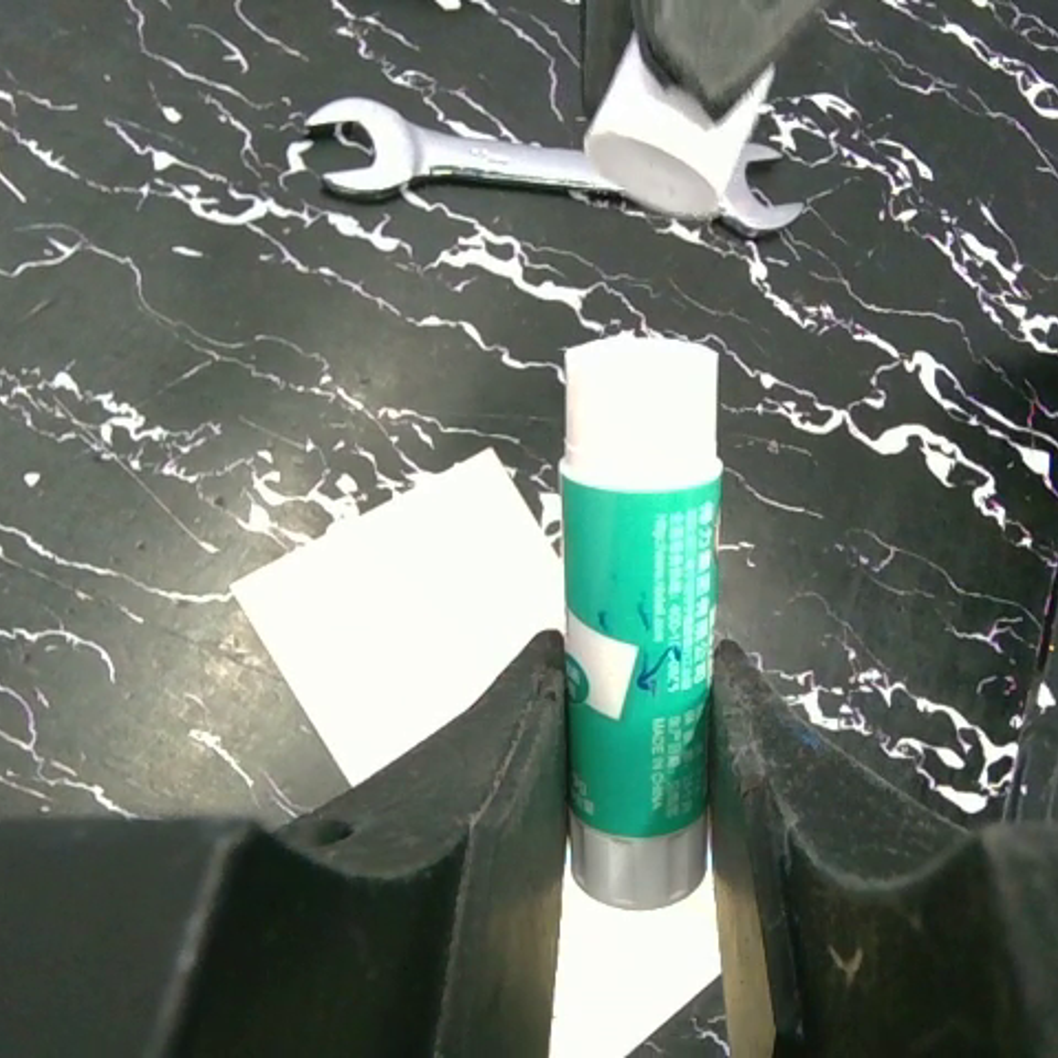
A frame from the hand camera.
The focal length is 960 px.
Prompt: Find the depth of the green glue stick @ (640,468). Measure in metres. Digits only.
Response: 0.106

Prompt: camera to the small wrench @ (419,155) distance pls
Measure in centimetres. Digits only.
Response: 39.8

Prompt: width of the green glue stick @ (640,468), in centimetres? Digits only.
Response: 1.8

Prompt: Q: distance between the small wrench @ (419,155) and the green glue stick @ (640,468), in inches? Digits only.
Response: 13.5

